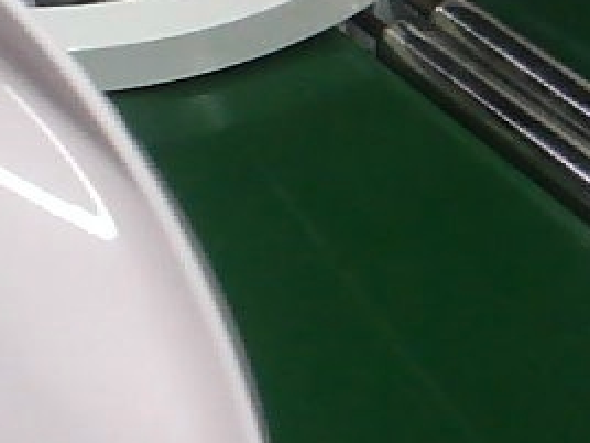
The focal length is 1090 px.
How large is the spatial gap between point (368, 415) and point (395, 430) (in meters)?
0.01

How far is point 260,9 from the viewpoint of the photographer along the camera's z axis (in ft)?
2.04

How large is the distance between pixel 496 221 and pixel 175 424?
43.8cm

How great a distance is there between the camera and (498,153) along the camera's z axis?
598 mm

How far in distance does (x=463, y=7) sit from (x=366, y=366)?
0.27 m

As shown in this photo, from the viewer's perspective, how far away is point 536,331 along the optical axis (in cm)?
50.7

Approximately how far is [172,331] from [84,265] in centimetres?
1.5

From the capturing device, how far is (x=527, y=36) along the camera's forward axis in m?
0.65

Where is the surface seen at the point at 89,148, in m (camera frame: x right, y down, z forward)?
(-0.026, -0.009, 0.136)

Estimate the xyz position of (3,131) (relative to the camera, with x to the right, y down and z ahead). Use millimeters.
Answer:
(-37, -12, 140)

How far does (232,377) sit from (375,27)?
22.23 inches

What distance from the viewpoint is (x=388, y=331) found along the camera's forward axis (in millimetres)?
512

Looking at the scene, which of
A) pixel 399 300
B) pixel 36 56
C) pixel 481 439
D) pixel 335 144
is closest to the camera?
pixel 36 56

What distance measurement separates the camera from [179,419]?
135 millimetres

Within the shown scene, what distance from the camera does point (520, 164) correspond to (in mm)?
587

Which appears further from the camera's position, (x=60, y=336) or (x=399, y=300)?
(x=399, y=300)

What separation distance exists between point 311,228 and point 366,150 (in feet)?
0.21

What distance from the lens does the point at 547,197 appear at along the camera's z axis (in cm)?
56.6

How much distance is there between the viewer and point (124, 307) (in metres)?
0.14

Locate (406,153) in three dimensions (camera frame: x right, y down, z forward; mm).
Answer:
(60, -37, 592)

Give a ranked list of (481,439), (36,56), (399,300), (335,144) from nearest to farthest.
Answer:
(36,56) → (481,439) → (399,300) → (335,144)

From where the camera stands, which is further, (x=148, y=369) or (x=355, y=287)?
(x=355, y=287)
